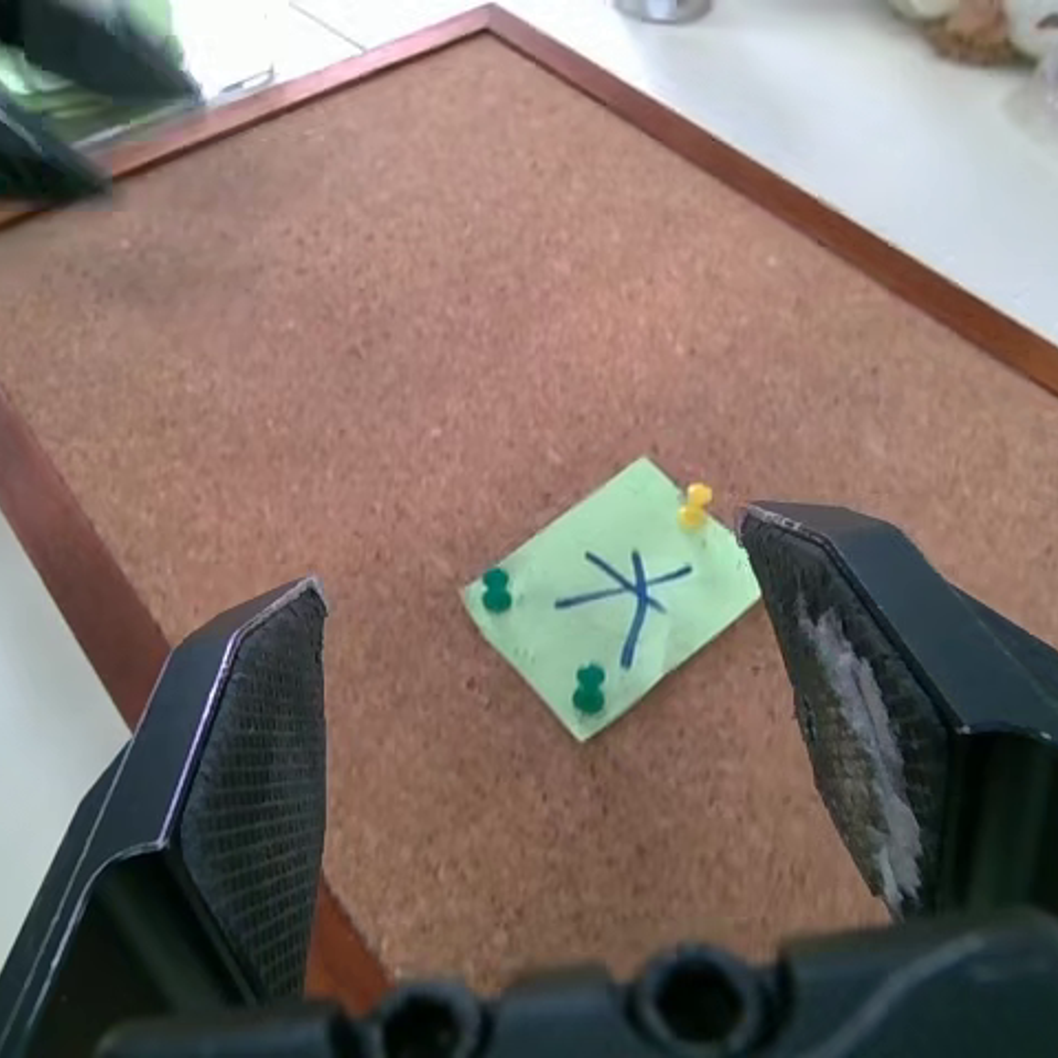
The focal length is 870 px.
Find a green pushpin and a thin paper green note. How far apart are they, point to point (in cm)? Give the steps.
Green pushpin: at (589, 699), depth ≈ 22.2 cm
Thin paper green note: at (620, 589), depth ≈ 24.1 cm
Difference in the image plane ≈ 2.9 cm
Depth difference = 24.1 - 22.2 = 1.9 cm
Total distance = √(difference in the image plane² + depth difference²) = √(2.9² + 1.9²) = 3.5 cm
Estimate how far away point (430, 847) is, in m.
0.201
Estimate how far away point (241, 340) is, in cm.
28.7
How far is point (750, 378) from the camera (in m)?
0.293
